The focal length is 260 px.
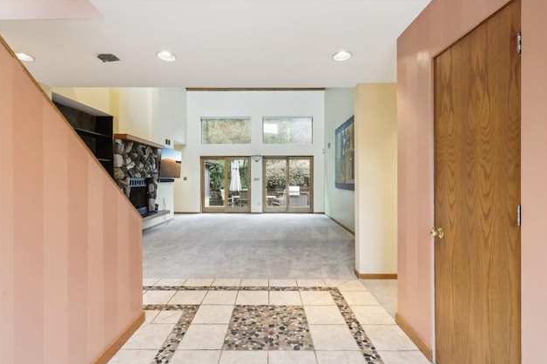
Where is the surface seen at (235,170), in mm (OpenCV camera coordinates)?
(-1381, -431, 9408)

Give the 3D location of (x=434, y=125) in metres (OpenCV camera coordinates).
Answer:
(1.10, -0.38, 1.77)

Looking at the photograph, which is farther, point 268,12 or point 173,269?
point 173,269

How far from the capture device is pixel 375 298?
107 inches

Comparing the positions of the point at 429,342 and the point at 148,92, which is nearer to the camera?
the point at 429,342

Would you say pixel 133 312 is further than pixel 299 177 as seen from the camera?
No

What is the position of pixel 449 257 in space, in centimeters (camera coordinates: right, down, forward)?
(110, 47, 162)

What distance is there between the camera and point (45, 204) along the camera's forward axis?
1.31m

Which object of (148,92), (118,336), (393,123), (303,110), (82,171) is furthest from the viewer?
(303,110)

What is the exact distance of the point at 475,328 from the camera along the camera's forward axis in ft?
4.64

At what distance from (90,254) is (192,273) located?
202cm

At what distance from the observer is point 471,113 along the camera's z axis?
143 centimetres

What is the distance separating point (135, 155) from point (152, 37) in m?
4.18

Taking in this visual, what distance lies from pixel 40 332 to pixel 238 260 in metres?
2.76

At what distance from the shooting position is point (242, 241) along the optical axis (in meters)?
5.13

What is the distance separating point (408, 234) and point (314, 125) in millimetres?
7570

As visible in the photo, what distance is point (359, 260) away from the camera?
3232 millimetres

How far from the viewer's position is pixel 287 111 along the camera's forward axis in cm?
920

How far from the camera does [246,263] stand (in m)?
3.81

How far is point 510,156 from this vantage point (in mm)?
1192

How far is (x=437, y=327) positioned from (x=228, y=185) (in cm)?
822

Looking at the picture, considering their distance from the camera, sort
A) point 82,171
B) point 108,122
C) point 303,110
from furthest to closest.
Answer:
point 303,110, point 108,122, point 82,171

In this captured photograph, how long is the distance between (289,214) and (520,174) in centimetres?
798
